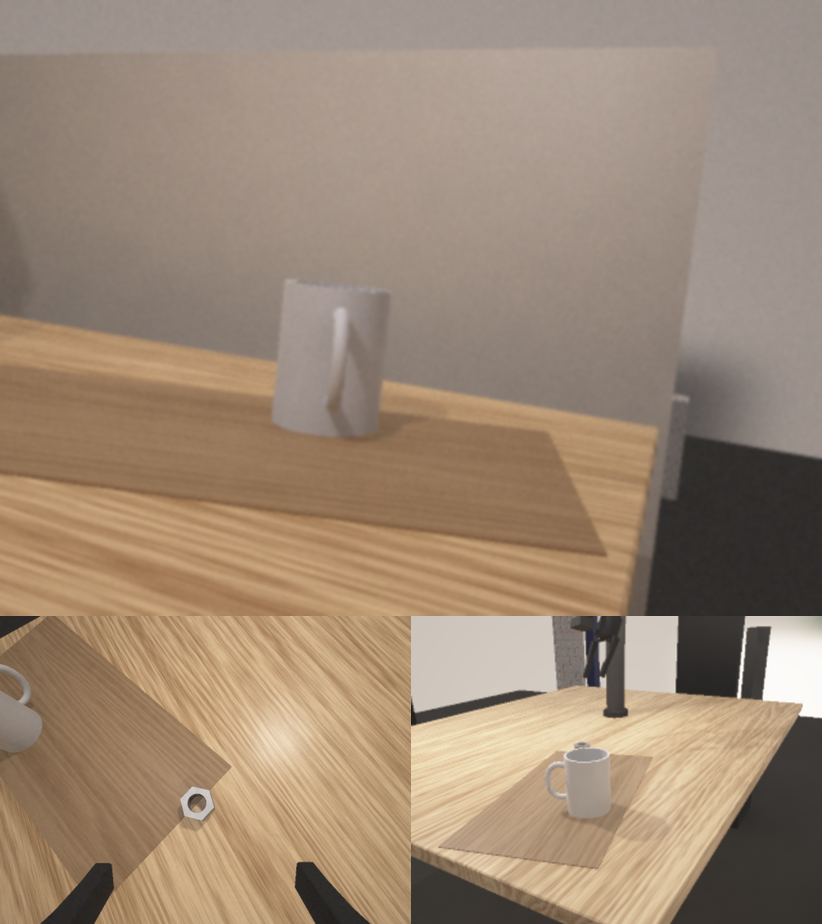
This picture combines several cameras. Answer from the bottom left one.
Ignoring sideways offset, the nut is ahead of the fingertips along the gripper's pointing direction by 7 inches.
